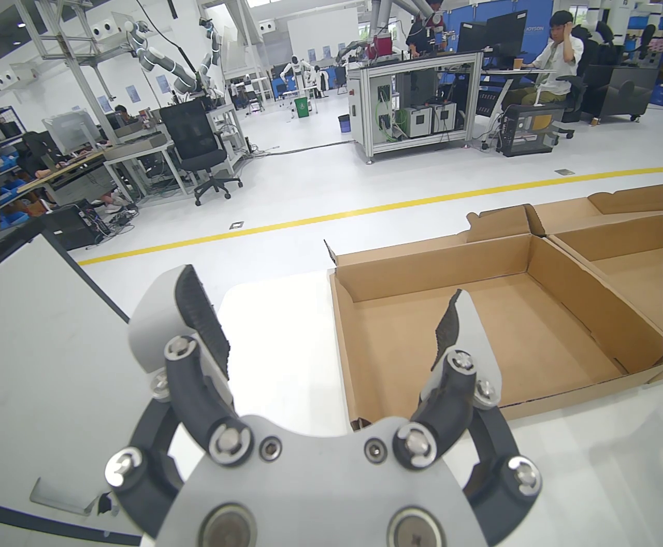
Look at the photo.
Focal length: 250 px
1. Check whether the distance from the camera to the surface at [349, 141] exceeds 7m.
No.
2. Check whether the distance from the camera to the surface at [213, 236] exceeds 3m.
No.
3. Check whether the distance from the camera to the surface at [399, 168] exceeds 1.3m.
Yes.
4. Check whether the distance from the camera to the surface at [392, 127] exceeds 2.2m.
Yes.
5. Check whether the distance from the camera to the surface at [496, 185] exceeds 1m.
Yes.
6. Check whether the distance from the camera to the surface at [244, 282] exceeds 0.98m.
Yes.
